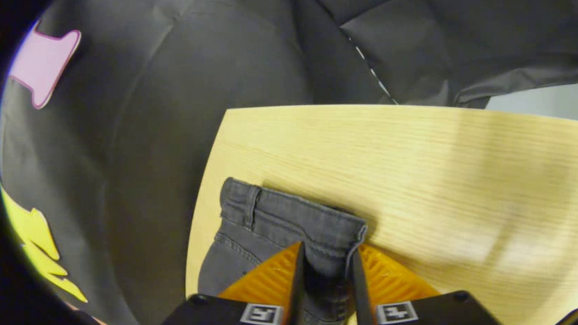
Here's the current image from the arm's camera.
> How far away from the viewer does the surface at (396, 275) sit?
8.7 cm
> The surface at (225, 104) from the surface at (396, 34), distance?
53.0 cm
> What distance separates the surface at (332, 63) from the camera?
56.6 cm
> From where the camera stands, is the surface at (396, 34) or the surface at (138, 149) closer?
the surface at (138, 149)
